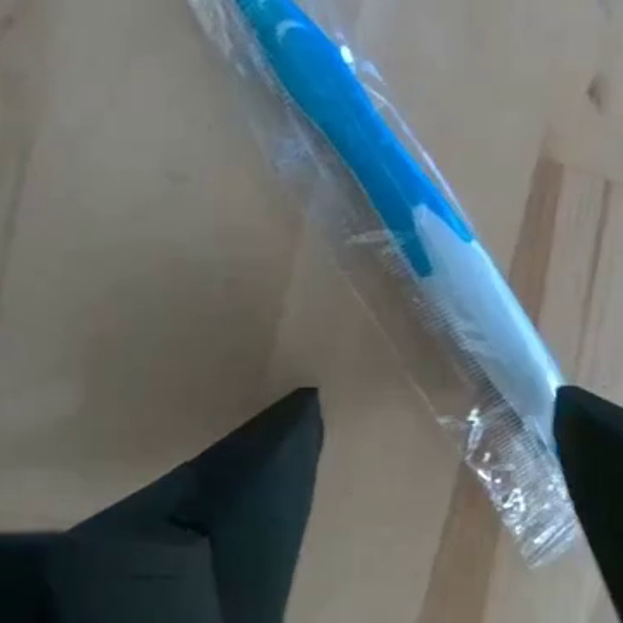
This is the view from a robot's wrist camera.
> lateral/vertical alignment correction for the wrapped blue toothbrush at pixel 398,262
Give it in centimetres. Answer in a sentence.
Move 0.9 cm to the left and 2.8 cm up to align with the wrapped blue toothbrush at pixel 398,262.
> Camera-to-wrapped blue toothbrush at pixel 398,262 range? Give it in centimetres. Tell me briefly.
10.2 cm from the camera.
